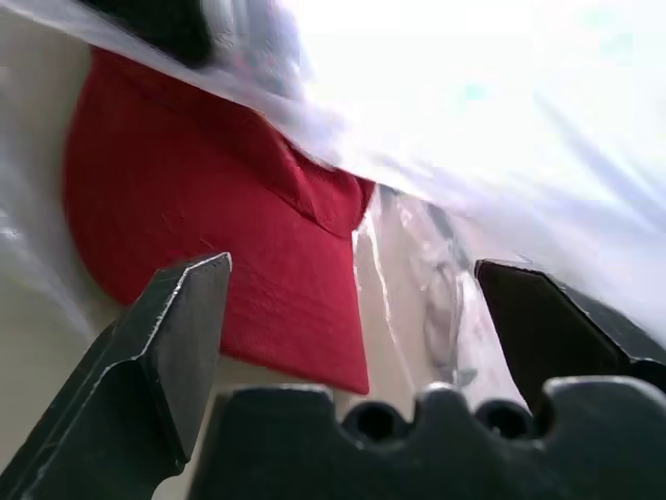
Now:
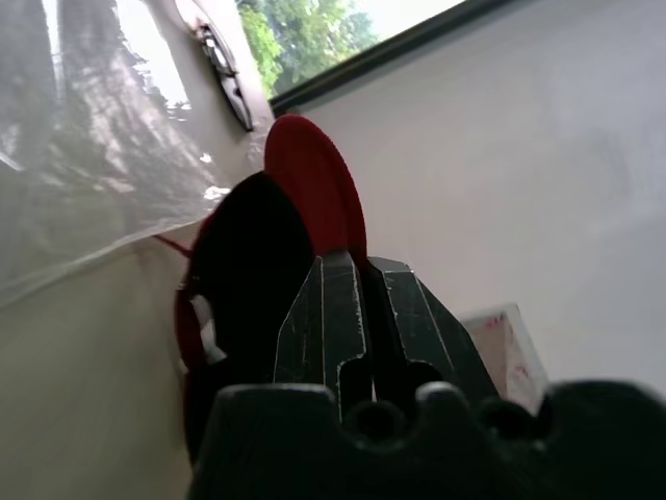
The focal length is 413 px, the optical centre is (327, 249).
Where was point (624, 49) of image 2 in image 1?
out of view
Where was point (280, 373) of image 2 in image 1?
on the gripper
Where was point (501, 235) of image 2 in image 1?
out of view
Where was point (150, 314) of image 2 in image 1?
out of view
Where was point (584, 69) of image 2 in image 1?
out of view
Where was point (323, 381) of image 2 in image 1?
on the gripper
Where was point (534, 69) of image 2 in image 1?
out of view
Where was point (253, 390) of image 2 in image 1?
on the gripper
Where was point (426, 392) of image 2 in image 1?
on the gripper
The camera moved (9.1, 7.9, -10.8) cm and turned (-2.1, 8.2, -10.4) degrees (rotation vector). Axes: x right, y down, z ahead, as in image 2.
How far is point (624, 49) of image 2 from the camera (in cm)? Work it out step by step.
Match in image 1: out of view, so can't triangulate
Estimated depth ≈ 61.7 cm
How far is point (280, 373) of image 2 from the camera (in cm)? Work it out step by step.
Match in image 1: it moves with the camera, so can't triangulate
Estimated depth ≈ 6.5 cm
